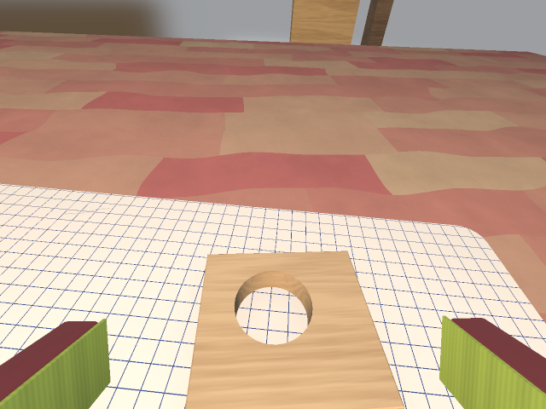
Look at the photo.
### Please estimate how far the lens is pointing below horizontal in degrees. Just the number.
40

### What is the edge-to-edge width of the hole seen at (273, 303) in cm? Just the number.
3.1

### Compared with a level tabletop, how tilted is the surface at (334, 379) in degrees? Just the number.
0

